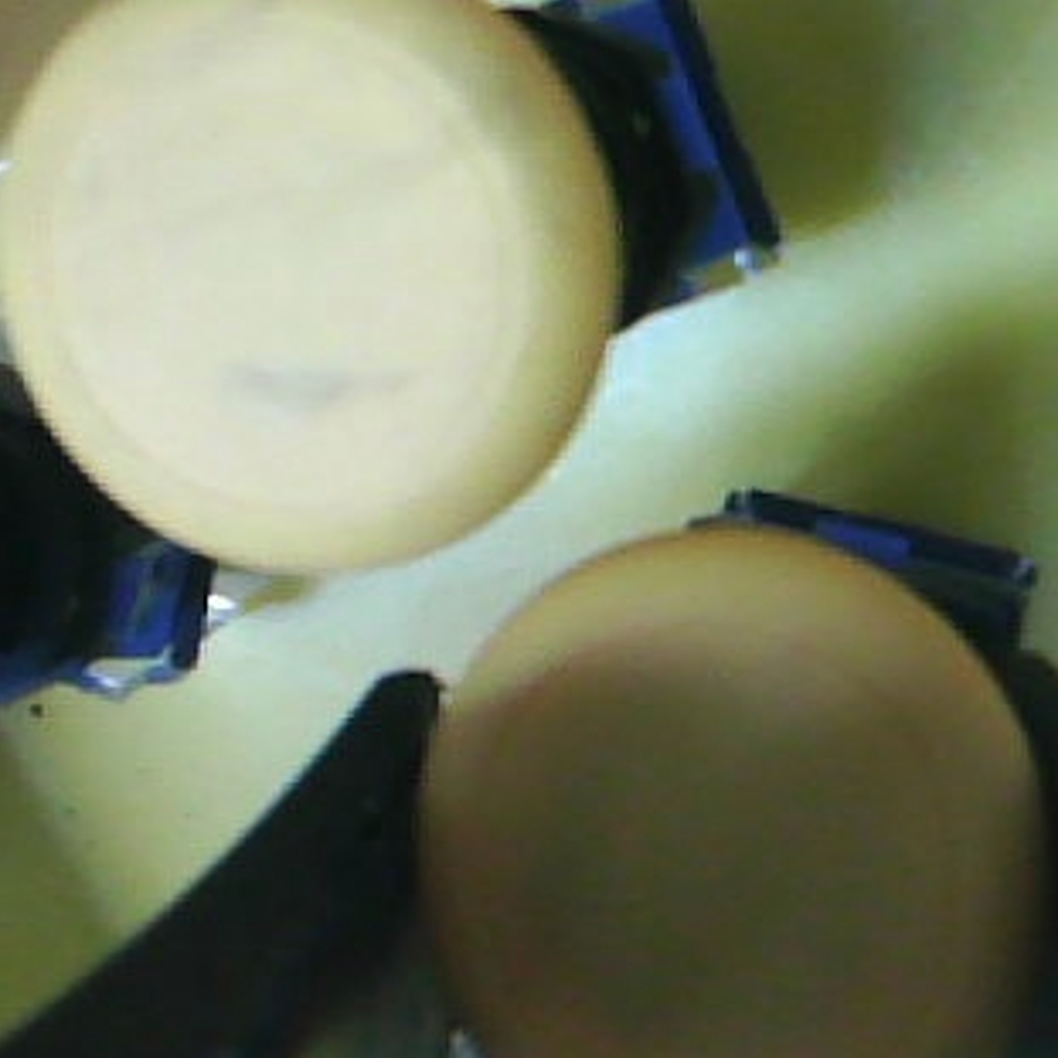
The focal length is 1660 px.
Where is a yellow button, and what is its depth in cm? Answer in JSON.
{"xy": [311, 250], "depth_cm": 9.7}
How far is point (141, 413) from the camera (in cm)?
10.3
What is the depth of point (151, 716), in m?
0.194
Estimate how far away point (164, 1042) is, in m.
0.072
